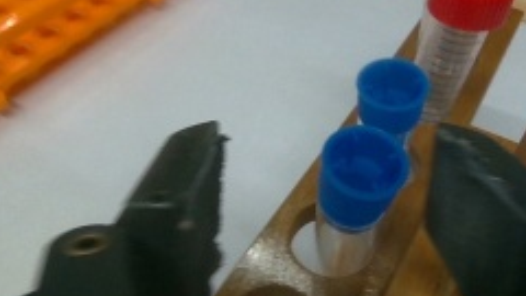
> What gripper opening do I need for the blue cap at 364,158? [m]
0.013m
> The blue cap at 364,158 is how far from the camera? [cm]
7.8cm
